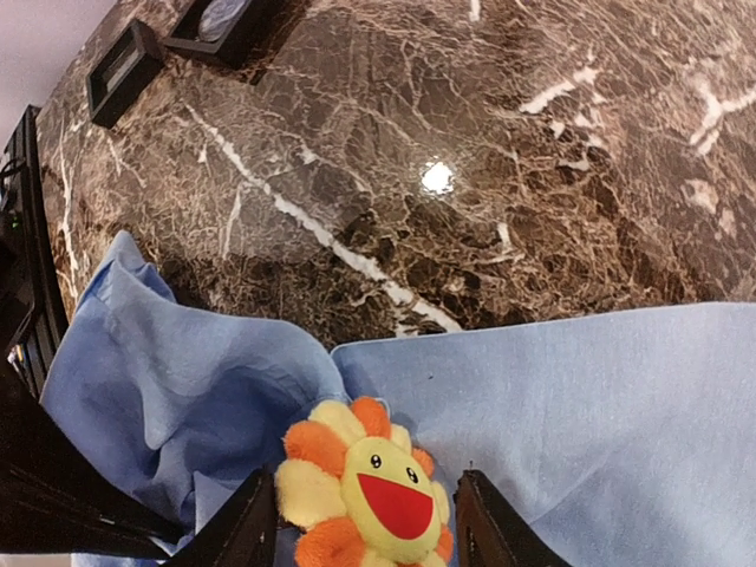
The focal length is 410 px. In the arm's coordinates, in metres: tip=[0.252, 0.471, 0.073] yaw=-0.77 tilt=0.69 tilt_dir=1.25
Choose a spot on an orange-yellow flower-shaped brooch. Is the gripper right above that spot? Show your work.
Orange-yellow flower-shaped brooch: pixel (356, 484)
Spot straight below the gripper: (375, 483)
Gap right in the picture ~ -0.004 m
Gap up in the picture ~ 0.000 m
Picture right, in the arm's axes = (cos(yaw), sin(yaw)) = (cos(-0.77), sin(-0.77)) = (0.718, -0.696)
Picture up, in the arm's axes = (-sin(yaw), cos(yaw)) = (0.696, 0.718)
Move = gap right * picture right + gap up * picture up = -0.004 * (0.718, -0.696) + 0.000 * (0.696, 0.718) = (-0.003, 0.003) m
New position = tip + move = (0.252, 0.471) + (-0.003, 0.003) = (0.249, 0.474) m
Distance to move = sqrt((-0.003)**2 + 0.003**2) = 0.004 m
Lined up (within 0.02 m)? 0.004 < 0.02, so yes
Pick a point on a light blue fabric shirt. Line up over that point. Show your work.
Light blue fabric shirt: pixel (610, 424)
Spot straight below the gripper: (375, 483)
Gap right in the picture ~ 0.071 m
Gap up in the picture ~ 0.006 m
Picture right, in the arm's axes = (cos(yaw), sin(yaw)) = (cos(-0.77), sin(-0.77)) = (0.718, -0.696)
Picture up, in the arm's axes = (-sin(yaw), cos(yaw)) = (0.696, 0.718)
Move = gap right * picture right + gap up * picture up = 0.071 * (0.718, -0.696) + 0.006 * (0.696, 0.718) = (0.055, -0.045) m
New position = tip + move = (0.252, 0.471) + (0.055, -0.045) = (0.307, 0.426) m
Distance to move = sqrt(0.055**2 + (-0.045)**2) = 0.071 m
Already lined up (within 0.02 m)? 0.071 >= 0.02, so no
